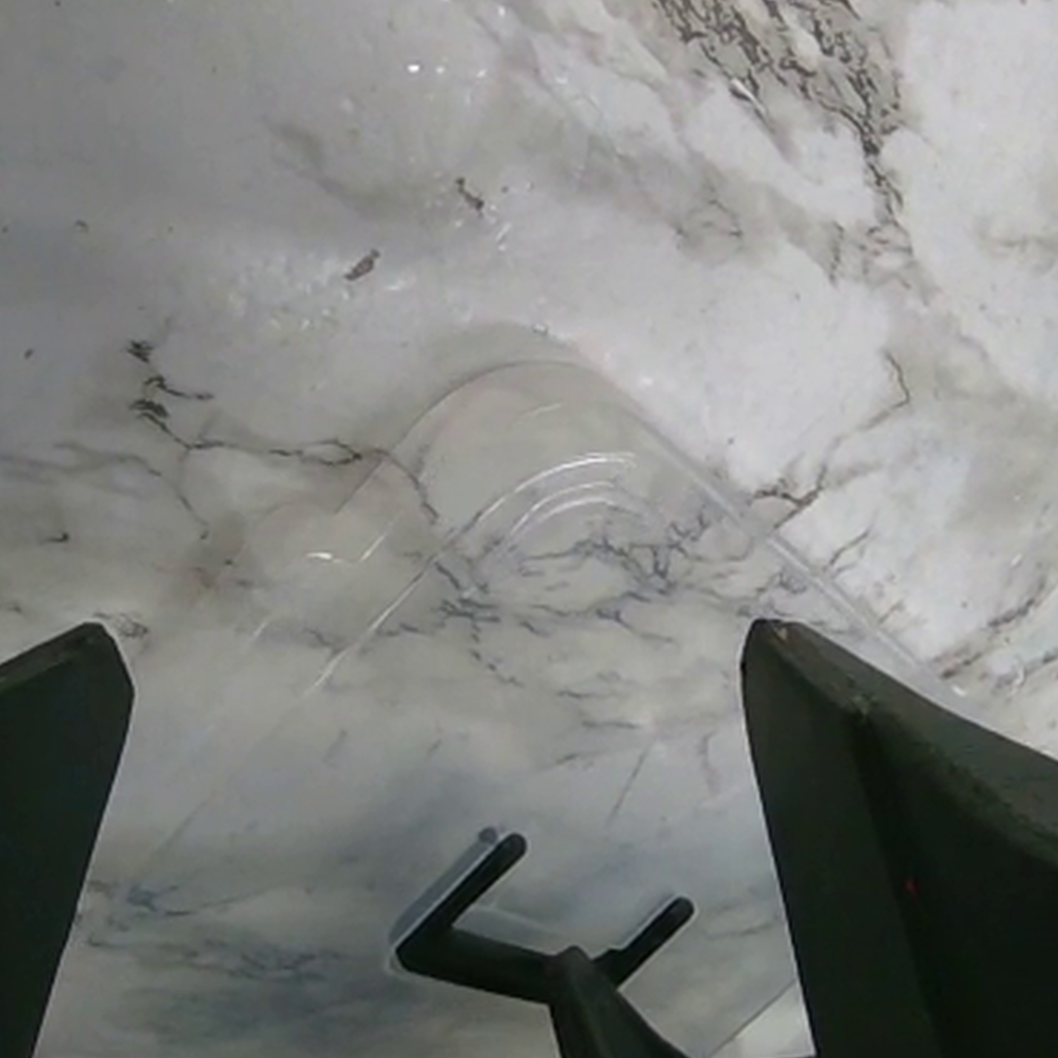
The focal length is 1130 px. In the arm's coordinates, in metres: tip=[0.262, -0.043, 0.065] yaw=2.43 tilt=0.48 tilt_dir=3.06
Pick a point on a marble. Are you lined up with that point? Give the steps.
Marble: at (32, 233)
Spot straight below the gripper: (319, 455)
Gap right in the image ≈ -0.036 m
Gap up in the image ≈ 0.044 m
Image right, in the arm's axes = (cos(yaw), sin(yaw)) = (cos(2.43), sin(2.43)) = (-0.757, 0.653)
Image up, in the arm's axes = (-sin(yaw), cos(yaw)) = (-0.653, -0.757)
Move = gap right × image right + gap up × image up = -0.036 × (-0.757, 0.653) + 0.044 × (-0.653, -0.757) = (-0.001, -0.057) m
New position = tip + move = (0.262, -0.043) + (-0.001, -0.057) = (0.261, -0.100) m
Length of the move = √((-0.001)² + (-0.057)²) = 0.057 m
Lined up (within 0.02 m)? 0.057 ≥ 0.02, so no
